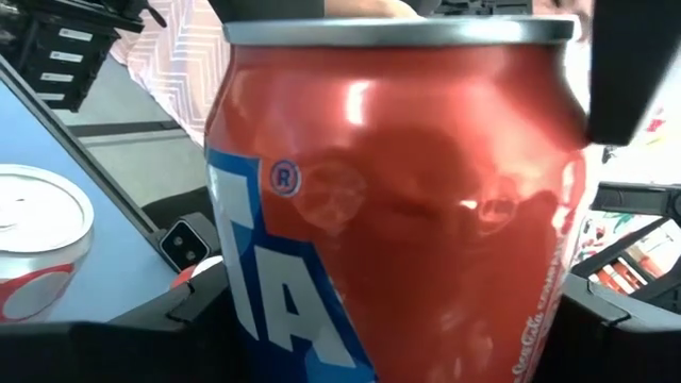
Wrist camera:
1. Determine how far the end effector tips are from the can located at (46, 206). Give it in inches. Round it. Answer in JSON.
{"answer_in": 7}
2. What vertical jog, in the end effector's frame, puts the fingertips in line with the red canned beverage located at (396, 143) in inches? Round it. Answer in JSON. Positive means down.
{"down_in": -2}
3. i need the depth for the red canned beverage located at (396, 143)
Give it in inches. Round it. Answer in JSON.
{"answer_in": 2}
